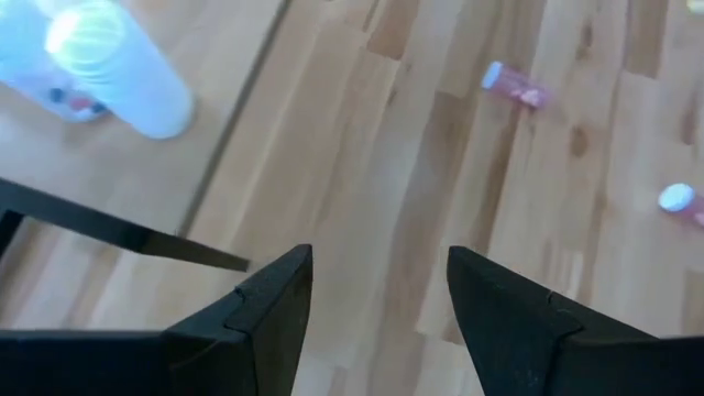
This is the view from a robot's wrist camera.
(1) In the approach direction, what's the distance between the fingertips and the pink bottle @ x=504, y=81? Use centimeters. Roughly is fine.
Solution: 28 centimeters more.
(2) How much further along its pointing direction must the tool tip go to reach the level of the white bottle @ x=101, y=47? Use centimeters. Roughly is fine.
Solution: Roughly 4 centimeters.
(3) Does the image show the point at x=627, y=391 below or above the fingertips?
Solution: The point at x=627, y=391 appears below the fingertips in the image.
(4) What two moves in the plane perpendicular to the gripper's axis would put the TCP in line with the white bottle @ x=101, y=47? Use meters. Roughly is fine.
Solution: You'd move 0.10 meters to the left and 0.06 meters up.
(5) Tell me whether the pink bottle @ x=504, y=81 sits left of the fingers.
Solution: No.
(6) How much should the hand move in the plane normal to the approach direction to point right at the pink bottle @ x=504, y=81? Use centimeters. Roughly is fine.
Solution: To center the pink bottle @ x=504, y=81 on the tool axis, the gripper moves 14 centimeters to the right and 5 centimeters up.
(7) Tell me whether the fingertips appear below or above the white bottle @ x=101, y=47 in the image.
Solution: In the image, the fingertips are below the white bottle @ x=101, y=47.
